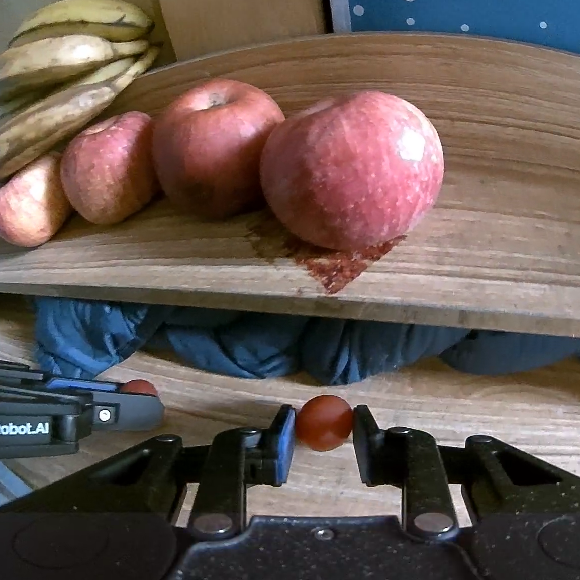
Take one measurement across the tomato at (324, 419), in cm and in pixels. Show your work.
Real size ≈ 2.1 cm
Endpoints: (324, 394), (324, 451)
Size in pixels = 451 - 394 = 57 px
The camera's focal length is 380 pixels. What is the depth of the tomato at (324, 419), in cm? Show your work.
Depth = focal length × real size / size in pixels = 380 × 2.1 / 57 = 14.0 cm
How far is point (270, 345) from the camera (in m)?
0.18
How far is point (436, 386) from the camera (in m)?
0.18
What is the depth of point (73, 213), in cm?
21.0
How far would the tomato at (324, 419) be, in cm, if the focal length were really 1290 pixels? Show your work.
Depth = focal length × real size / size in pixels = 1290 × 2.1 / 57 = 47.5 cm
